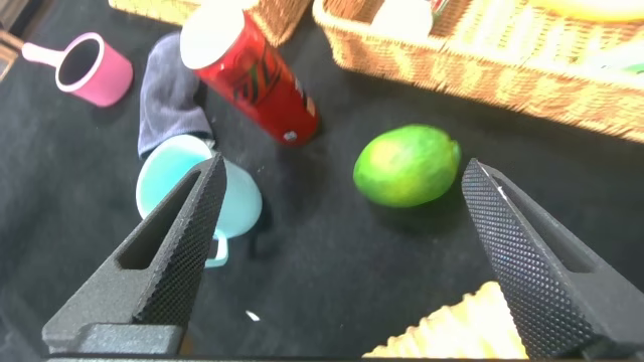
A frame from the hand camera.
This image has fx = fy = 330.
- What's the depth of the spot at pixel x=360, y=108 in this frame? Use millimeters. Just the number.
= 332
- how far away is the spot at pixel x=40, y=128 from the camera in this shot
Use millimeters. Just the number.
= 523
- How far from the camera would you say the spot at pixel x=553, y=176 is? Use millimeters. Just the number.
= 252
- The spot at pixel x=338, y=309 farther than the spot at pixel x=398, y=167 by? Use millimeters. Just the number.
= 44
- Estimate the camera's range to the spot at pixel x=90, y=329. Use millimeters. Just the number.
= 63
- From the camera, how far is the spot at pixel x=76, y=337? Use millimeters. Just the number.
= 62
